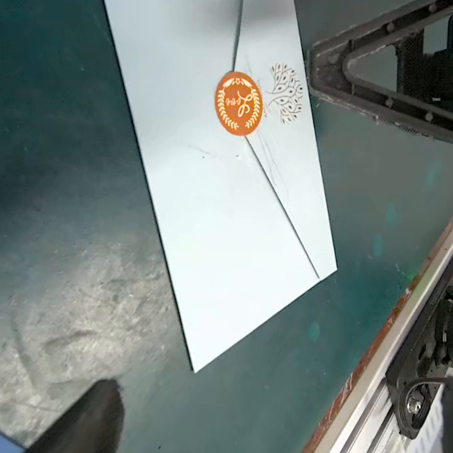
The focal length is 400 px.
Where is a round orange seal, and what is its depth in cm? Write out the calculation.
Pixel: (237, 91)
Opposite edges: (239, 73), (239, 135)
Size in pixels = 135 − 73 = 62 px
Physical size ≈ 3.0 cm
Depth = focal length × physical size ÷ size in pixels = 400 × 3.0 ÷ 62 = 19.4 cm
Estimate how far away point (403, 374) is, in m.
0.317
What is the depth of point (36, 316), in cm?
13.9
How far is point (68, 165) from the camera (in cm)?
14.6
